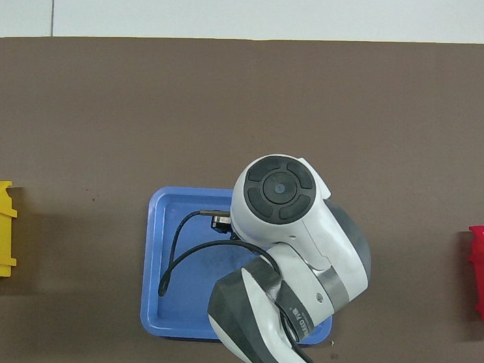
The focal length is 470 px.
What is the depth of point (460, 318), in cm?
84.1
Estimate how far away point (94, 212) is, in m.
0.87
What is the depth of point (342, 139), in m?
0.88
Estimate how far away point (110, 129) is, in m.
0.88
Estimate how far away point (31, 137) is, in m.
0.88
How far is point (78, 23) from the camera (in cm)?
90.6
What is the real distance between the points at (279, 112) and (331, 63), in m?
0.14
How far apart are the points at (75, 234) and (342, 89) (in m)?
0.57
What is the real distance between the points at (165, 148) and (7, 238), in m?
0.32
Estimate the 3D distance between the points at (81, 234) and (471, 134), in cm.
74.9
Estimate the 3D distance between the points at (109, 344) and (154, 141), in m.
0.38
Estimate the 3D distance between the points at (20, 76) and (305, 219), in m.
0.72
